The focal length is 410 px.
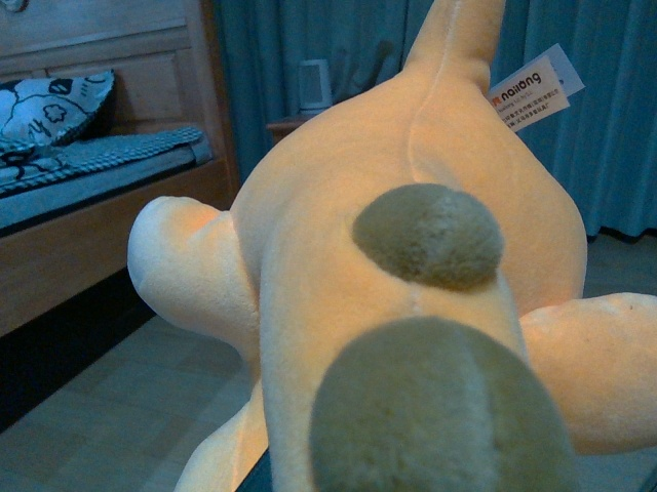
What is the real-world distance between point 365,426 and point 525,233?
8.5cm

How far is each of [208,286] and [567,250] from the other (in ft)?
0.348

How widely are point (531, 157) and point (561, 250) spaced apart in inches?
1.32

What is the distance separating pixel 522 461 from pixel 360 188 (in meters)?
0.051

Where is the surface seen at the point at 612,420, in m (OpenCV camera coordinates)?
(0.068, 0.041, 0.097)

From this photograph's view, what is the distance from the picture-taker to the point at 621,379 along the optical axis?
97mm

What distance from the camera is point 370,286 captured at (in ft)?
0.204

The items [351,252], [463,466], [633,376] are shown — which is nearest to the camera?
[463,466]

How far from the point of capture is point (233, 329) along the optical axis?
0.393 ft

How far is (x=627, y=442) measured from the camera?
0.323 feet

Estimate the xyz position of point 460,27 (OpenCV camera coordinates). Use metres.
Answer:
(0.045, -0.077, 0.140)

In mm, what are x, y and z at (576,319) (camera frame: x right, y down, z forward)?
(65, 18, 106)

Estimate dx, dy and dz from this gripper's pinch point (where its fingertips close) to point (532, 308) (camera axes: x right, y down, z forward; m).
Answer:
(0.048, -0.007, 0.011)

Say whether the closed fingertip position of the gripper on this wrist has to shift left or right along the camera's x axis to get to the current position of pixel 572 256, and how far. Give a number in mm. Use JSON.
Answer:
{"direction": "right", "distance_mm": 64}

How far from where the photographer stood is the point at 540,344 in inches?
4.04

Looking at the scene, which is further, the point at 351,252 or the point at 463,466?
the point at 351,252

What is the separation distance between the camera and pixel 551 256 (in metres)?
0.116

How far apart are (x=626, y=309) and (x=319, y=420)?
9.5 cm

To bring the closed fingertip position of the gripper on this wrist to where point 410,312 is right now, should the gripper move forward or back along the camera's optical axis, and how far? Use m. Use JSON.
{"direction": "back", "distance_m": 0.041}

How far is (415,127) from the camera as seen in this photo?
114 mm

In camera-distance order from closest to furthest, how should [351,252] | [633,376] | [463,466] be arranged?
[463,466], [351,252], [633,376]

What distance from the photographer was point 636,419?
96 millimetres

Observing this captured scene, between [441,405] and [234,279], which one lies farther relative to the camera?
[234,279]

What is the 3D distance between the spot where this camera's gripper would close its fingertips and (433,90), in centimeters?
8.5

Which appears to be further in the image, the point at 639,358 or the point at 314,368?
the point at 639,358

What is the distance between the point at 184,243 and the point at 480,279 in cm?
9.7

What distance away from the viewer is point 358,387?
5.3cm
